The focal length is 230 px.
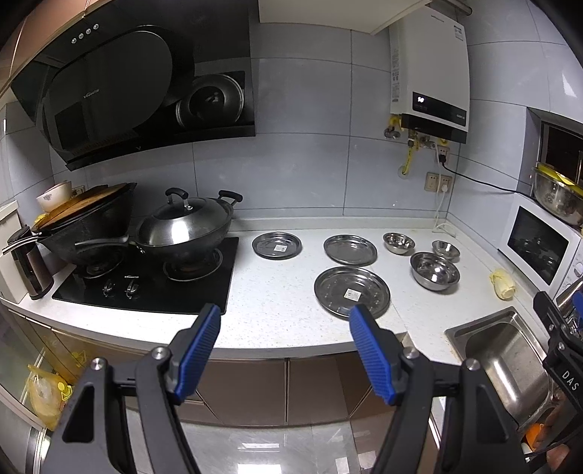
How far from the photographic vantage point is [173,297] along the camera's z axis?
1.888 feet

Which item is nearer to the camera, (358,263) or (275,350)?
(275,350)

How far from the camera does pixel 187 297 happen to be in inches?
22.84

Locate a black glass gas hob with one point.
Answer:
(150, 278)

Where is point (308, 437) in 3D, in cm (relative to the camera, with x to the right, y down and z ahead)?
(9.1, 99.0, 81.8)

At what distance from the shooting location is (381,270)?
716 millimetres

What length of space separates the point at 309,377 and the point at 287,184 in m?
0.693

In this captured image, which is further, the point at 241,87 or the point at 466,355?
the point at 241,87

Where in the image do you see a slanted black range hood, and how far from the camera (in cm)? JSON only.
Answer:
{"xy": [138, 90], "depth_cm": 38.7}

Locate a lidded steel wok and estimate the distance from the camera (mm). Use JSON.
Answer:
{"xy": [184, 229], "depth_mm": 570}

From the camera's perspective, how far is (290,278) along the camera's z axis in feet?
2.237

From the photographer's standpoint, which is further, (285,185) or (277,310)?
(285,185)

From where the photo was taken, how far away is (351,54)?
66.5 cm

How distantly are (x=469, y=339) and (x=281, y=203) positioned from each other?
828 millimetres

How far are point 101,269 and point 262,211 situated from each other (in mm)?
704

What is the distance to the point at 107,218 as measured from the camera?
0.551 meters

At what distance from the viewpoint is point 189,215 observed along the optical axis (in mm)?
596

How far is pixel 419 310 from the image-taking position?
55.0 centimetres

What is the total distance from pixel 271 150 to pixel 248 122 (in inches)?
5.92

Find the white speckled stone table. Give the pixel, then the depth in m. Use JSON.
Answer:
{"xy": [281, 301], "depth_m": 0.597}

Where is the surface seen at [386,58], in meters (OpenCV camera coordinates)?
(0.392, -0.730, 0.671)
